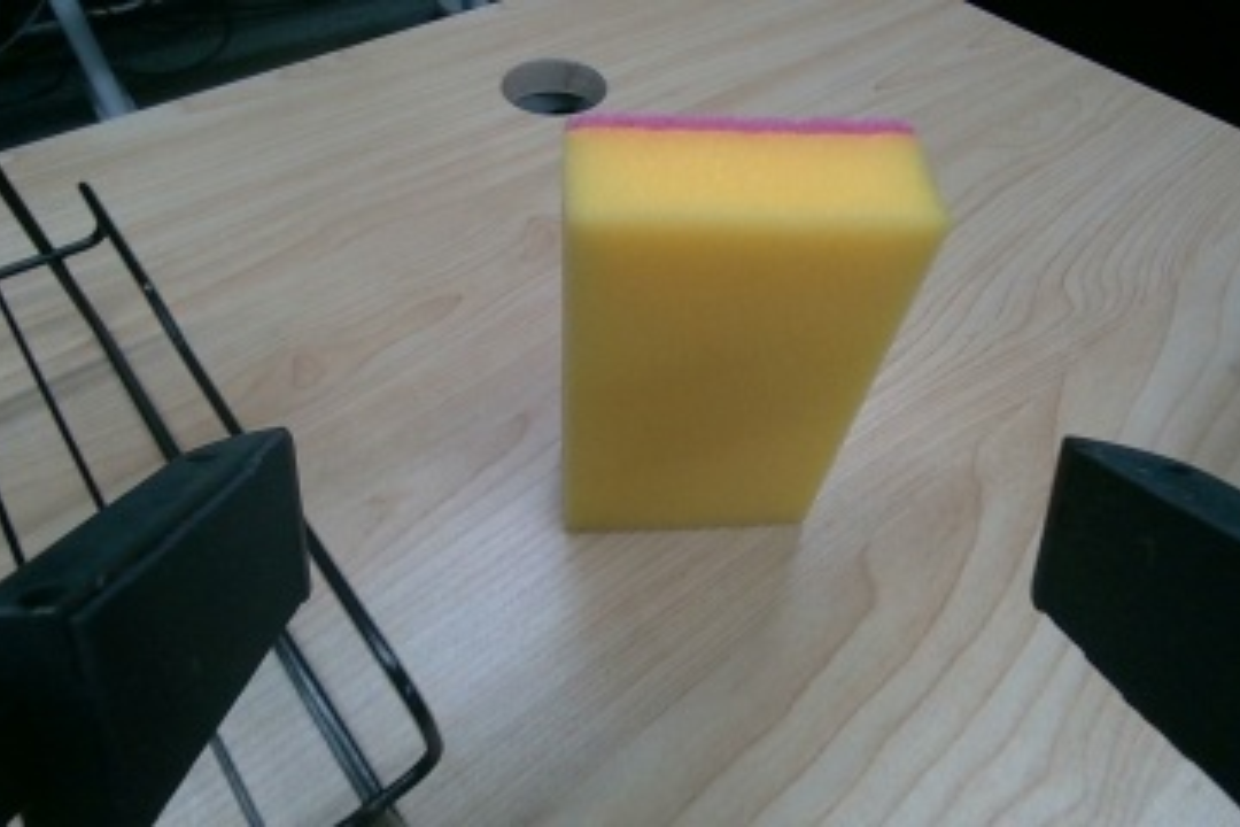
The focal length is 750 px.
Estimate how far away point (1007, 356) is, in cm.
26.1
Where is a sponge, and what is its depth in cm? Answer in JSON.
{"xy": [742, 329], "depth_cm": 14.9}
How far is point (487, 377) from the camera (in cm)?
24.4
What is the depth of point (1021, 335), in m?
0.27
